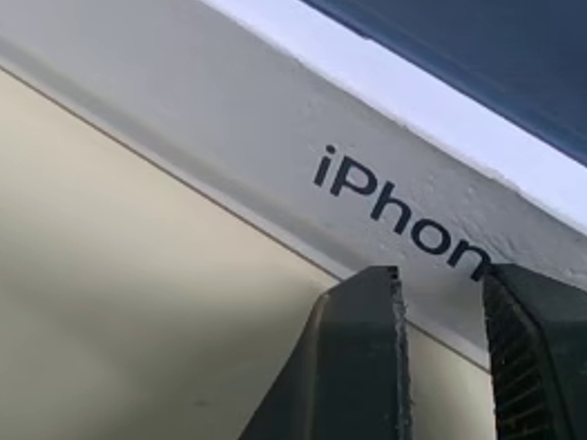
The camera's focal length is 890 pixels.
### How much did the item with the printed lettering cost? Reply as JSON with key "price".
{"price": "can't tell from the photo"}

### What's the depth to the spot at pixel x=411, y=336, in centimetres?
11.7

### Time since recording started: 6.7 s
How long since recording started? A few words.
6.7 seconds

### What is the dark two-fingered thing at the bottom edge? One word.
Gripper

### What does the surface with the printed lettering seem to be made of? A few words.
Cardboard or coated paper

